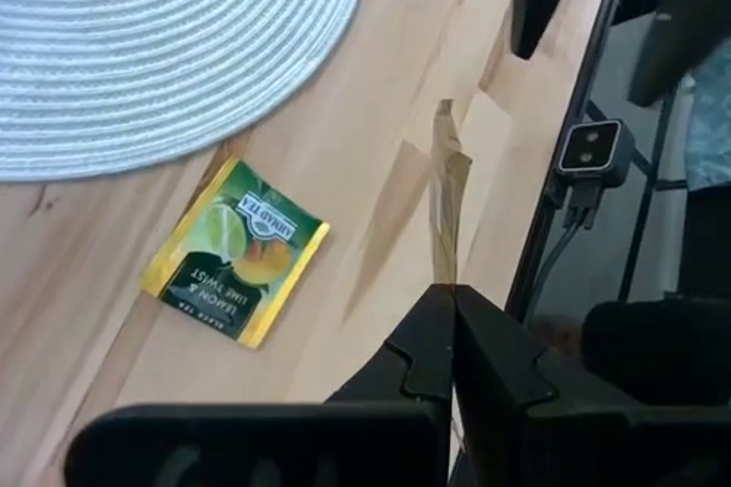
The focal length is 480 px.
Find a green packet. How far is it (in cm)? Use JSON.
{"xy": [224, 272], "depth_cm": 23.1}
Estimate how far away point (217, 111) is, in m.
0.231
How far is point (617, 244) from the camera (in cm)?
191.3
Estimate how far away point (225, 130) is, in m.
0.234
